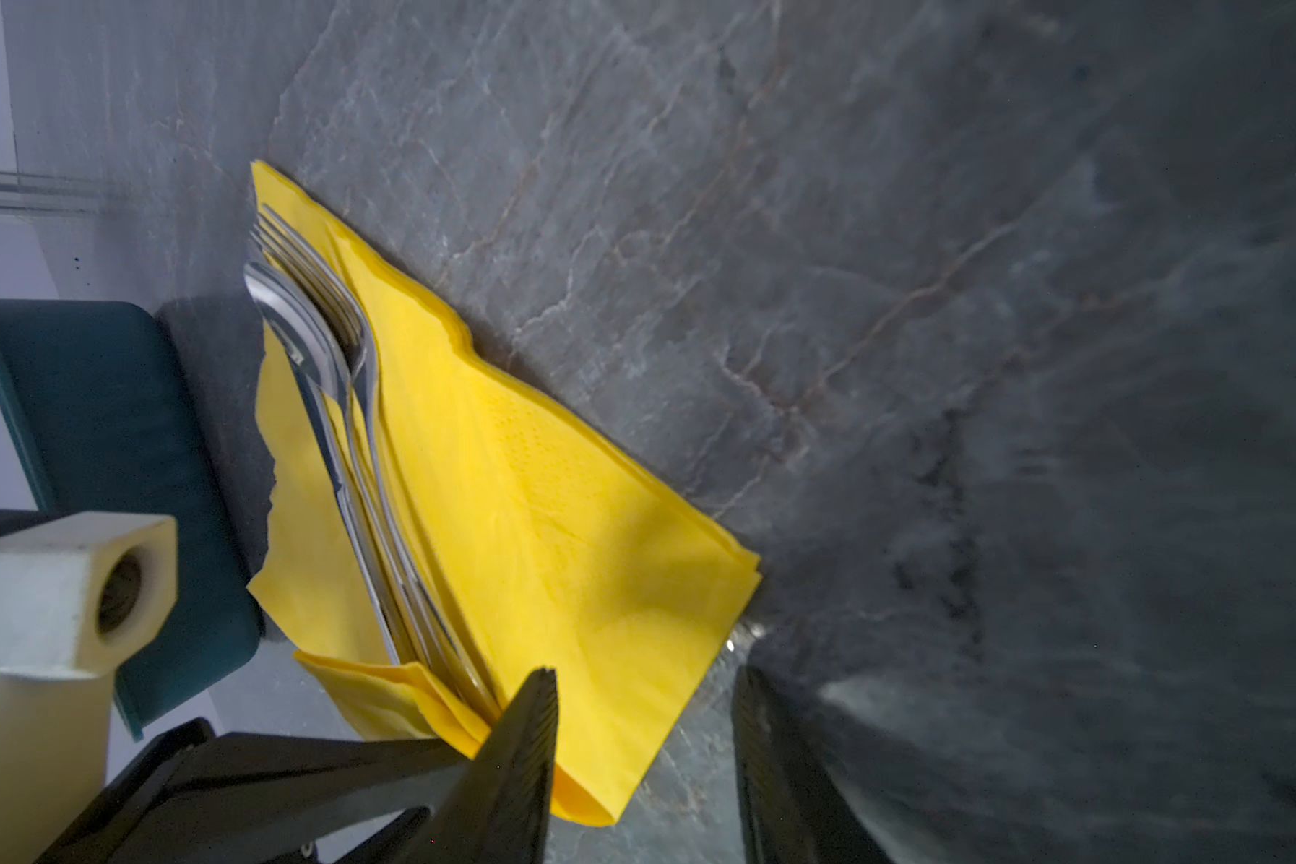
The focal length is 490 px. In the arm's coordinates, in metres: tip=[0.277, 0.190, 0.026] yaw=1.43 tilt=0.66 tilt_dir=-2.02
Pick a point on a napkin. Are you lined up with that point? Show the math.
Napkin: at (545, 526)
Going straight down, the gripper lands at: (671, 657)
Gap right in the image ≈ -0.033 m
Gap up in the image ≈ 0.021 m
Image right, in the arm's axes = (cos(yaw), sin(yaw)) = (cos(1.43), sin(1.43)) = (0.140, 0.990)
Image up, in the arm's axes = (-sin(yaw), cos(yaw)) = (-0.990, 0.140)
Move = gap right * image right + gap up * image up = -0.033 * (0.140, 0.990) + 0.021 * (-0.990, 0.140) = (-0.025, -0.030) m
New position = tip + move = (0.277, 0.190) + (-0.025, -0.030) = (0.252, 0.160) m
Distance to move = sqrt((-0.025)^2 + (-0.030)^2) = 0.039 m
Lined up (within 0.02 m)? 0.039 >= 0.02, so no
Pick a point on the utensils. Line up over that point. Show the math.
Utensils: at (350, 390)
Going straight down, the gripper lands at: (671, 657)
Gap right in the image ≈ -0.116 m
Gap up in the image ≈ 0.040 m
Image right, in the arm's axes = (cos(yaw), sin(yaw)) = (cos(1.43), sin(1.43)) = (0.140, 0.990)
Image up, in the arm's axes = (-sin(yaw), cos(yaw)) = (-0.990, 0.140)
Move = gap right * image right + gap up * image up = -0.116 * (0.140, 0.990) + 0.040 * (-0.990, 0.140) = (-0.056, -0.109) m
New position = tip + move = (0.277, 0.190) + (-0.056, -0.109) = (0.221, 0.081) m
Distance to move = sqrt((-0.056)^2 + (-0.109)^2) = 0.123 m
Lined up before moving (within 0.02 m)? 0.123 >= 0.02, so no
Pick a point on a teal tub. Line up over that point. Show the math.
Teal tub: at (110, 420)
Going straight down, the gripper lands at: (671, 657)
Gap right in the image ≈ -0.327 m
Gap up in the image ≈ 0.002 m
Image right, in the arm's axes = (cos(yaw), sin(yaw)) = (cos(1.43), sin(1.43)) = (0.140, 0.990)
Image up, in the arm's axes = (-sin(yaw), cos(yaw)) = (-0.990, 0.140)
Move = gap right * image right + gap up * image up = -0.327 * (0.140, 0.990) + 0.002 * (-0.990, 0.140) = (-0.048, -0.323) m
New position = tip + move = (0.277, 0.190) + (-0.048, -0.323) = (0.229, -0.133) m
Distance to move = sqrt((-0.048)^2 + (-0.323)^2) = 0.327 m
Lined up before moving (within 0.02 m)? 0.327 >= 0.02, so no
